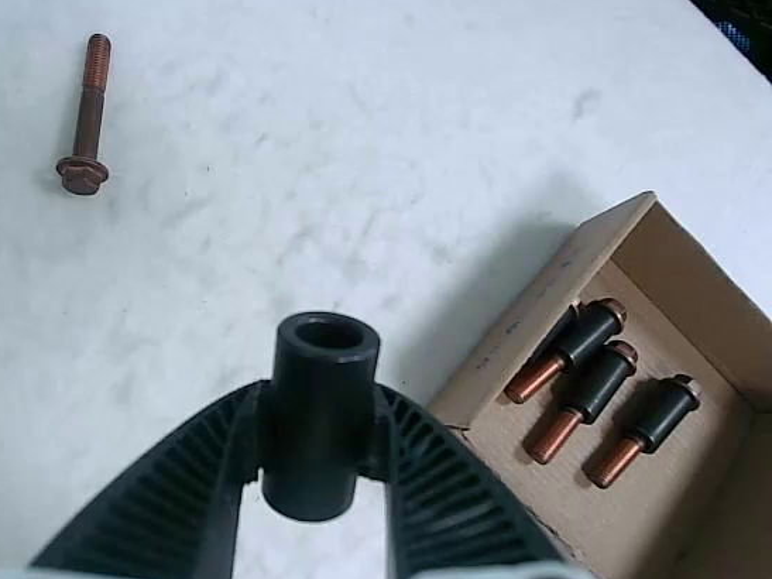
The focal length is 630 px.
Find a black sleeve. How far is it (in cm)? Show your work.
Pixel: (321, 437)
Opposite edges: (323, 312), (323, 521)
Size in the image = 521 - 312 = 209 px
Actual size ≈ 4.3 cm
Depth = focal length · actual size / size in the image = 630 · 4.3 / 209 = 13.0 cm
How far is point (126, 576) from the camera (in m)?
0.081
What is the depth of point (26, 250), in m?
0.261
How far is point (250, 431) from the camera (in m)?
0.119
